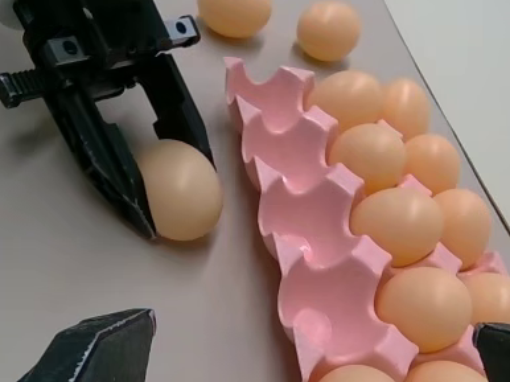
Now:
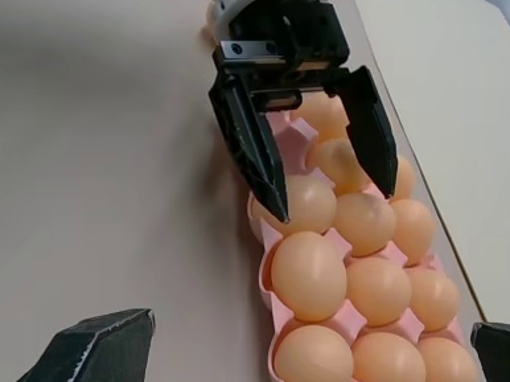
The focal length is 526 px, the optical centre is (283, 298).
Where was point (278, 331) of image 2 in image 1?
[306, 376]
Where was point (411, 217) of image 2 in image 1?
[461, 210]
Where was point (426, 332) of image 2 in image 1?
hidden
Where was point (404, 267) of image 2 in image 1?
[459, 273]
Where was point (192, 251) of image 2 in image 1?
[195, 282]
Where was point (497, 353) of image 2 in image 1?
on the gripper
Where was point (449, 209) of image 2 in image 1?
[503, 194]
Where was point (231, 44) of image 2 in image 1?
moved
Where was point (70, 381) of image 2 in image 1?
on the gripper
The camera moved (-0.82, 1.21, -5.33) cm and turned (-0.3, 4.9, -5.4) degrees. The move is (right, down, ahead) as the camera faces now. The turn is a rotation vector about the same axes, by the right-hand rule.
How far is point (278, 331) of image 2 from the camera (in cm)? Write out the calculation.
Same point in image 1: (306, 376)
Lens distortion: small
Corrected for the turn = (306, 376) rotated by (0.3, -4.9, 5.4) degrees = (254, 373)
Parallax in y = 373 - 331 = 42 px
Pixels from centre = 373 - 298 = 75 px
Depth = (focal length * move down - pixels from centre * move ahead) / parallax = (526 * 1.21 - 75 * (-5.33)) / 42 = (636.46 - (-399.75)) / 42 = 1036.21 / 42 = 24.7 cm
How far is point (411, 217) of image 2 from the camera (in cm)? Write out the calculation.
Same point in image 1: (461, 210)
Lens distortion: small
Corrected for the turn = (461, 210) rotated by (0.3, -4.9, 5.4) degrees = (420, 224)
Parallax in x = 420 - 411 = 9 px, too small to triangulate
Estimated depth: about 32.5 cm
